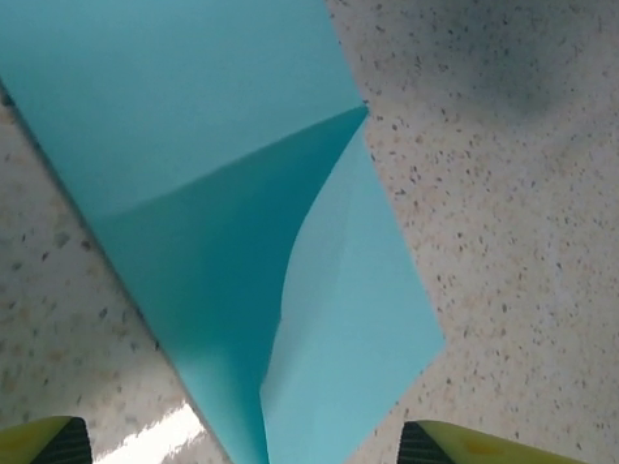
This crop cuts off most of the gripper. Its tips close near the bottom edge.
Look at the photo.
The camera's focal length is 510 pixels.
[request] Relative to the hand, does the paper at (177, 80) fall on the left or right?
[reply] left
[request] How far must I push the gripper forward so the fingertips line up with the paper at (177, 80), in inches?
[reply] 2.7 in
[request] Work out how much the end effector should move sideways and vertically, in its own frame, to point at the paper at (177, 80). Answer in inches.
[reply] 0.7 in to the left, then 2.1 in up
